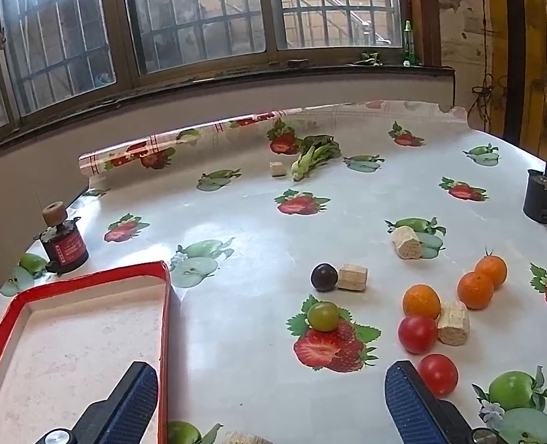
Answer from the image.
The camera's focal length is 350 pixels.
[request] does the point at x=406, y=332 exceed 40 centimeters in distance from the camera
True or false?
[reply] False.
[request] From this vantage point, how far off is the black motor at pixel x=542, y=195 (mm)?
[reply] Roughly 392 millimeters.
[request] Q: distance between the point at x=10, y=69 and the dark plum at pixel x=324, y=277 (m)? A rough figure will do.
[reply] Roughly 1.85 meters.
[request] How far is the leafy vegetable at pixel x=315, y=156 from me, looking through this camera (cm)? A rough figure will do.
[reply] Roughly 62 centimeters.
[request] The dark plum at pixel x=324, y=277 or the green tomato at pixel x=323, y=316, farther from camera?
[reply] The dark plum.
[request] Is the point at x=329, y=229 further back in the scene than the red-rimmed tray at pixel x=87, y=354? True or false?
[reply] True.
